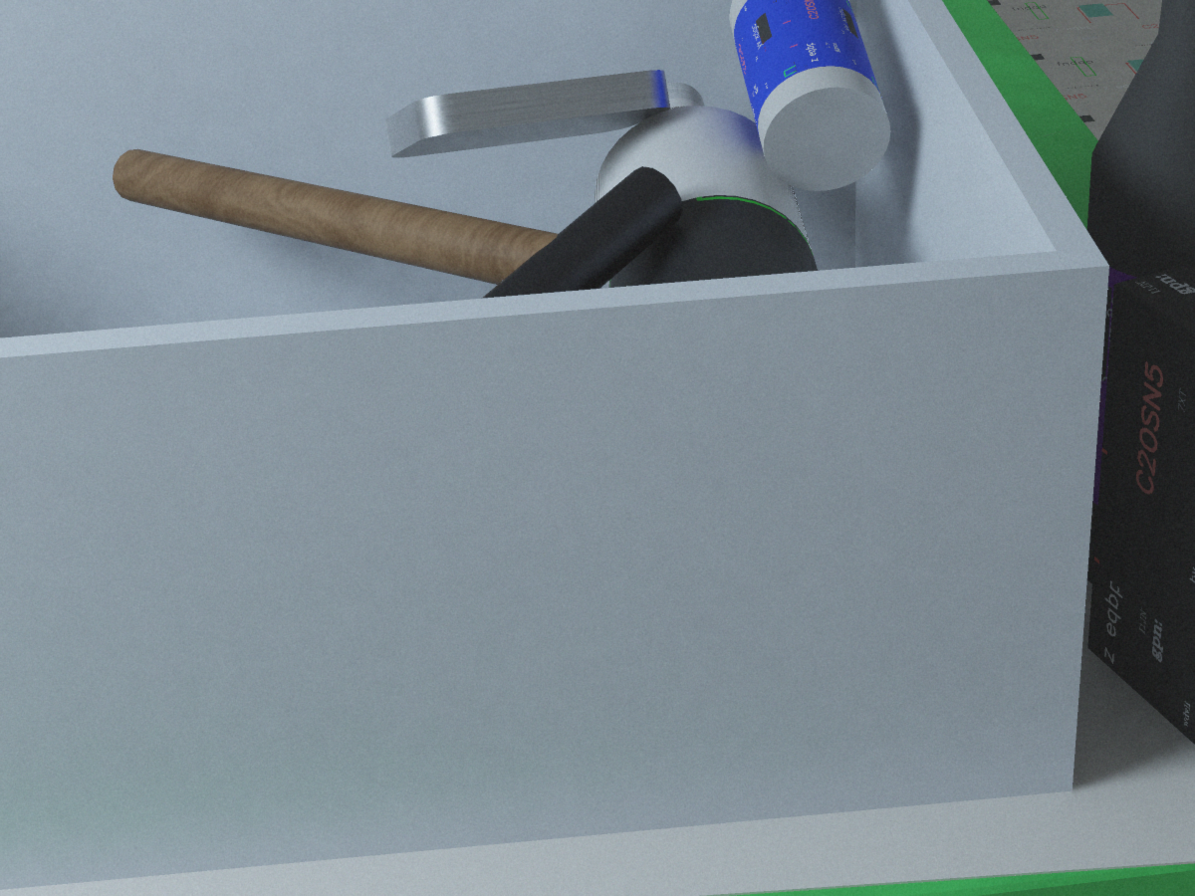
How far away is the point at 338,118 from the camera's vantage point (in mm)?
1092

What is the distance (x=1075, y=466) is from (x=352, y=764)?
0.278 m

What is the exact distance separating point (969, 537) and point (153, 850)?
12.54 inches

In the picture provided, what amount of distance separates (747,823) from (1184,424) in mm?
218

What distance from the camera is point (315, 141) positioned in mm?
1097

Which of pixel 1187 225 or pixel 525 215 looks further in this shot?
pixel 525 215

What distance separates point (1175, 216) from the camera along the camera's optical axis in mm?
853

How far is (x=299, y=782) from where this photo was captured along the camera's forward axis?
0.810 m

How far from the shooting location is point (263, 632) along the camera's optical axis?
77.6 cm

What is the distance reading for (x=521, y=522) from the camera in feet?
2.498

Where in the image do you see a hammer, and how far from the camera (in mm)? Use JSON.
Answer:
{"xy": [416, 226], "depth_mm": 915}

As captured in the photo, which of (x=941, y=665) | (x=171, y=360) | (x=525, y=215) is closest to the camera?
(x=171, y=360)

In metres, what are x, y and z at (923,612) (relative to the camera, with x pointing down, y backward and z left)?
(0.059, -0.794, -0.116)

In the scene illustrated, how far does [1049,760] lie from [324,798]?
0.269 m

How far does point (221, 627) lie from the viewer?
77.4 centimetres

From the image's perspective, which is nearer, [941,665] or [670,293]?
[670,293]

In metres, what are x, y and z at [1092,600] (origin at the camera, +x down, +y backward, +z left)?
(0.062, -0.903, -0.201)

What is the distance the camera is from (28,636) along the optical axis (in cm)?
76.9
